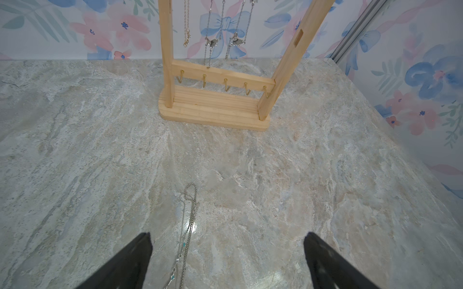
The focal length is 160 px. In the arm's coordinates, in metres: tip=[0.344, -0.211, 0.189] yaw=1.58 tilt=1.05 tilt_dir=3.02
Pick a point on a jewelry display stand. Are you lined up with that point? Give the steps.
Jewelry display stand: at (215, 107)
Where the gripper would land, going straight down: (202, 249)
Error right in the picture ~ 0.007 m
Error up in the picture ~ 0.259 m
Picture right, in the arm's axes = (cos(yaw), sin(yaw)) = (cos(1.58), sin(1.58)) = (-0.009, 1.000)
Picture up, in the arm's axes = (-sin(yaw), cos(yaw)) = (-1.000, -0.009)
Move = error right * picture right + error up * picture up = 0.007 * (-0.009, 1.000) + 0.259 * (-1.000, -0.009) = (-0.259, 0.005) m
New position = tip + move = (0.344, -0.211) + (-0.259, 0.005) = (0.085, -0.206) m
Distance to move = sqrt((-0.259)**2 + 0.005**2) = 0.259 m
Lined up (within 0.02 m)? 0.259 >= 0.02, so no
